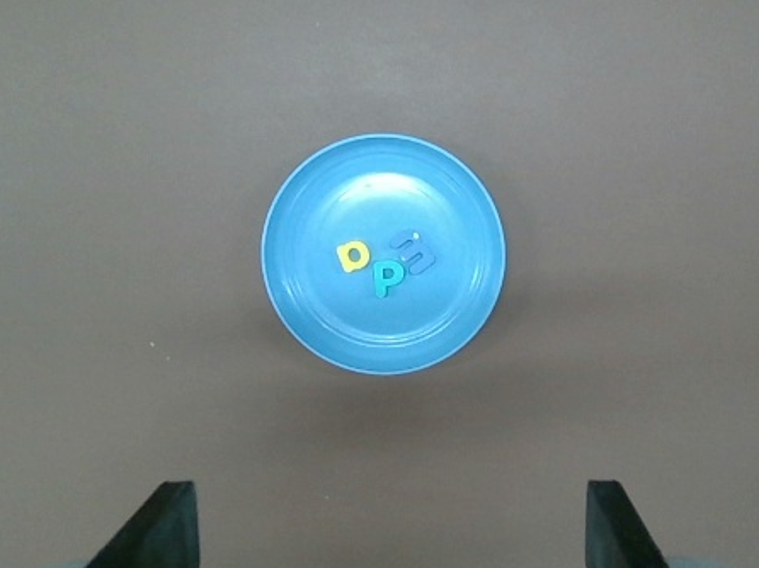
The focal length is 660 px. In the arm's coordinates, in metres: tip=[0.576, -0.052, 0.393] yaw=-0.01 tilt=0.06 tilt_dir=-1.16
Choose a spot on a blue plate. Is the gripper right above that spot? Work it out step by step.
Blue plate: pixel (383, 247)
Going straight down, the gripper lands at: (412, 256)
Offset right in the picture ≈ -0.024 m
Offset up in the picture ≈ 0.008 m
Picture right, in the arm's axes = (cos(yaw), sin(yaw)) = (cos(-0.01), sin(-0.01)) = (1.000, -0.010)
Picture up, in the arm's axes = (-sin(yaw), cos(yaw)) = (0.010, 1.000)
Move = offset right · picture right + offset up · picture up = -0.024 · (1.000, -0.010) + 0.008 · (0.010, 1.000) = (-0.024, 0.008) m
New position = tip + move = (0.576, -0.052) + (-0.024, 0.008) = (0.552, -0.044) m
Distance to move = √((-0.024)² + 0.008²) = 0.025 m
Lined up (within 0.02 m)? 0.025 ≥ 0.02, so no
